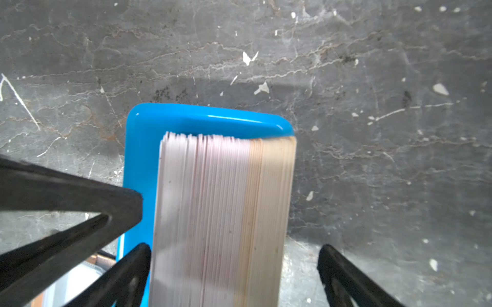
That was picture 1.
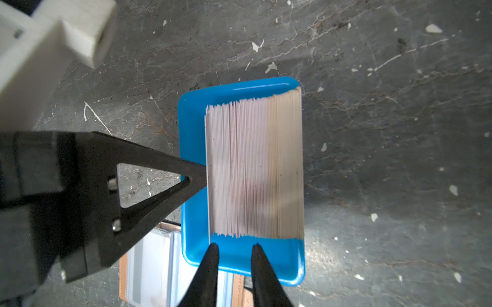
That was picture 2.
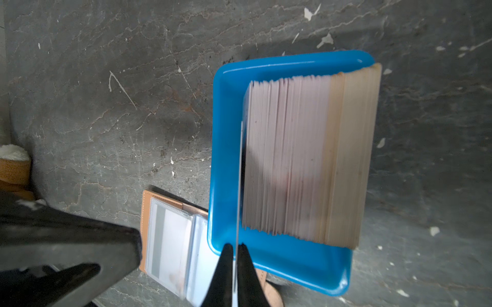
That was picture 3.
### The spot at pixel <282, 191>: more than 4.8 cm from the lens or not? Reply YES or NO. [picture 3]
YES

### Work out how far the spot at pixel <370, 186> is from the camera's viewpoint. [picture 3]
Approx. 12.7 cm

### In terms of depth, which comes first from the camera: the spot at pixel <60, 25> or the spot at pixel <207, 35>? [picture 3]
The spot at pixel <207, 35>

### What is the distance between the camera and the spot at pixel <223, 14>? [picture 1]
Approx. 13.2 cm

